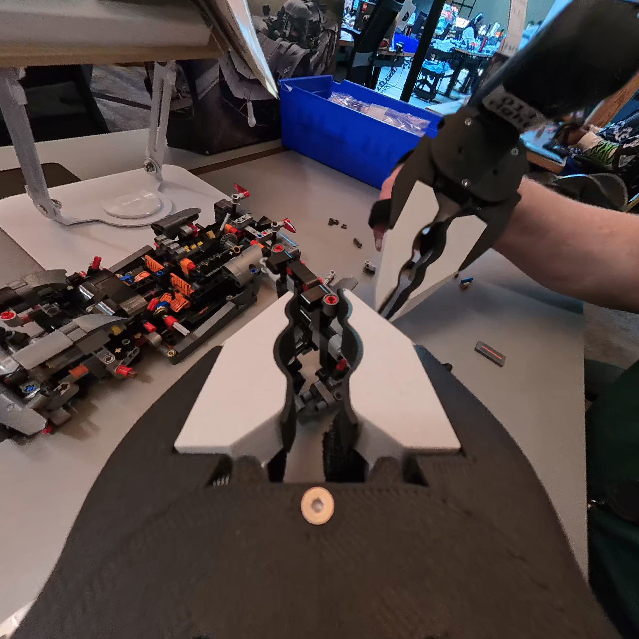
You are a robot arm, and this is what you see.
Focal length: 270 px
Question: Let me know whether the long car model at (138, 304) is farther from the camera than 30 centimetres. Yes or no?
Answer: no

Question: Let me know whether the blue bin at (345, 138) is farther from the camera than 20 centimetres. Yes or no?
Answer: yes

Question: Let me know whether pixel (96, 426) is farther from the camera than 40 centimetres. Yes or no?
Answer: no

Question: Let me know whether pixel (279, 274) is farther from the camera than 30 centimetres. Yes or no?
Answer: no

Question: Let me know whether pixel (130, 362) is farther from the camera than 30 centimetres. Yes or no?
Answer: no

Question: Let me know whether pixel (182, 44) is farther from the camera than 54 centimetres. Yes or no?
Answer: no

